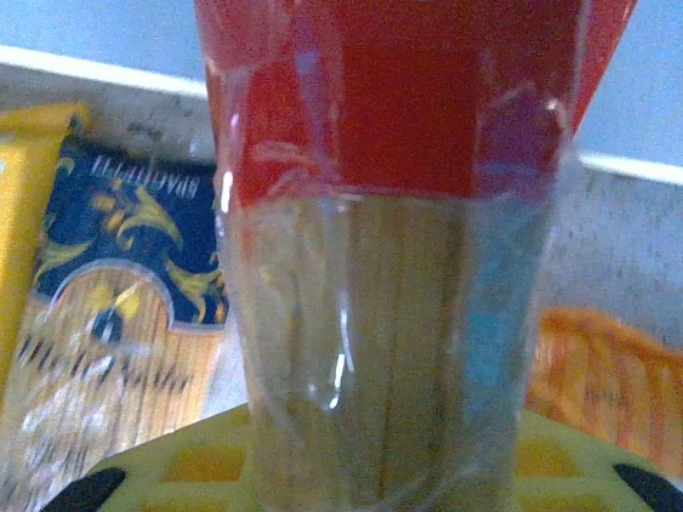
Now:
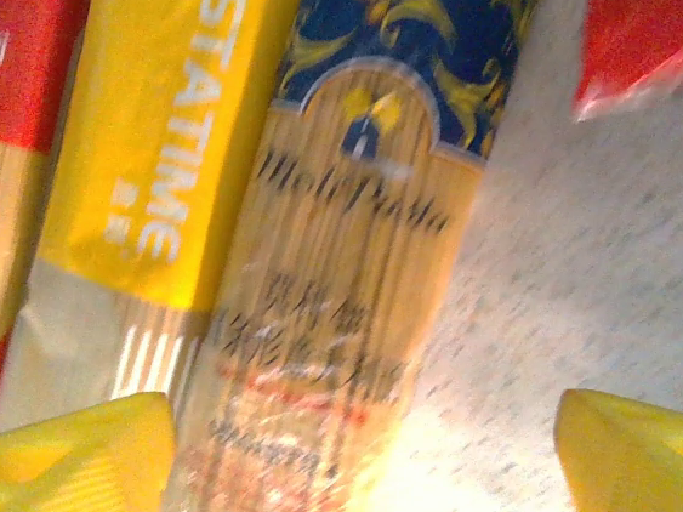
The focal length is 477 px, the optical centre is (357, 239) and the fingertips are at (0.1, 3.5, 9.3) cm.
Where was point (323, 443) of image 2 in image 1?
out of view
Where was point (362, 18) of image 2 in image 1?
[101, 227]
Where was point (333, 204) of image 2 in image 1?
[87, 380]
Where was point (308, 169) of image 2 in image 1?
[63, 352]
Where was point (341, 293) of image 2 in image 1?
[100, 449]
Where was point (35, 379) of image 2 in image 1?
out of view
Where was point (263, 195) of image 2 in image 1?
[25, 373]
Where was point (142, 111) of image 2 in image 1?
out of view
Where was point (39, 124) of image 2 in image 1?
out of view
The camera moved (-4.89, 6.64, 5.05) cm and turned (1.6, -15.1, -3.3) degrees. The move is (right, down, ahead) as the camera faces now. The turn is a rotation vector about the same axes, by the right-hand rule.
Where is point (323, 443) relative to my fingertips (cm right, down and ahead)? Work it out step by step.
In image 1: out of view, so can't triangulate
Depth ≈ 15.5 cm
Right of the camera = (x - centre x) · depth / focal length = (323 - 357) · 15.5 / 477 = -1.1 cm
Down from the camera = (y - centre y) · depth / focal length = (443 - 239) · 15.5 / 477 = 6.6 cm
From the fingertips = (right, down, depth) - fingertips = (-1.1, 6.6, 15.5) - (0.1, 3.5, 9.3) = (-1.2, 3.1, 6.2) cm
Would the fingertips close on that exact spot? no
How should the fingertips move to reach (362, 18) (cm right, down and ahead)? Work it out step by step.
In image 1: (101, 227)
Lens distortion: small
Without the rotation = (101, 227) rotated by (-1.6, 15.1, 3.3) degrees = (246, 231)
Parallax in y = 231 - 18 = 213 px
Pixels from centre = 231 - 239 = -8 px
Depth = (focal length · move down - pixels from centre · move ahead) / parallax = (477 · 6.64 - (-8) · 5.05) / 213 = (3167.28 - (-40.4)) / 213 = 3207.68 / 213 = 15.1 cm
Right of the camera = (x - centre x) · depth / focal length = (362 - 357) · 15.1 / 477 = 0.2 cm
Down from the camera = (y - centre y) · depth / focal length = (18 - 239) · 15.1 / 477 = -7.0 cm
From the fingertips = (right, down, depth) - fingertips = (0.2, -7.0, 15.1) - (0.1, 3.5, 9.3) = (0.1, -10.5, 5.8) cm
Would the fingertips close on that exact spot? no
